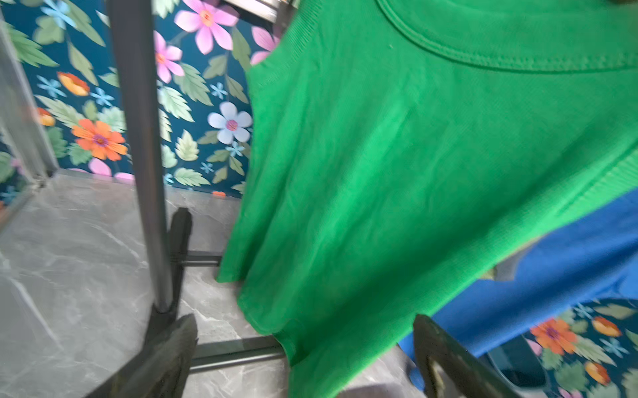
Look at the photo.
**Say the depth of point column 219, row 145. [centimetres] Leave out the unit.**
50.3

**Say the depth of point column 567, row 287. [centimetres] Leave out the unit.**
27.3

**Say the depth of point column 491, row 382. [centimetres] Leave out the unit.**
6.0

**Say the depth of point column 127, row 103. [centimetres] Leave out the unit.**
13.7

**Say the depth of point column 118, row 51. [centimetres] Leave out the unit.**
12.2

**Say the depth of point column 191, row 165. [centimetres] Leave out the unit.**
52.1

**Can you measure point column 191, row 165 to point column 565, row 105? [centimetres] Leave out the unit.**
57.7

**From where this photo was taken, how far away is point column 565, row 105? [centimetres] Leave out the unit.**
12.0

